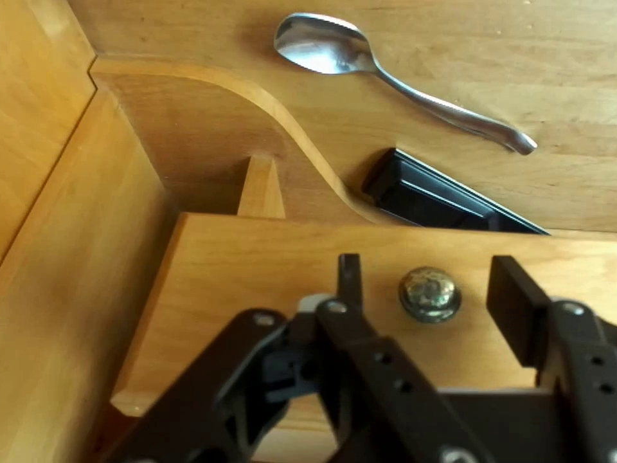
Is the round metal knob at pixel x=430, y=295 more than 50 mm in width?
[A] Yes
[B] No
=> [B]
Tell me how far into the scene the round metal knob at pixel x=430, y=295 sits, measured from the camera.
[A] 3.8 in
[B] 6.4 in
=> [B]
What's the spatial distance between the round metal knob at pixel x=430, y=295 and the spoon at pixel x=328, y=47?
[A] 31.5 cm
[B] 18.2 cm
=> [B]
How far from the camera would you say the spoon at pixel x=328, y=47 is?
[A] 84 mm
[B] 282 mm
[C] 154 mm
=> [B]
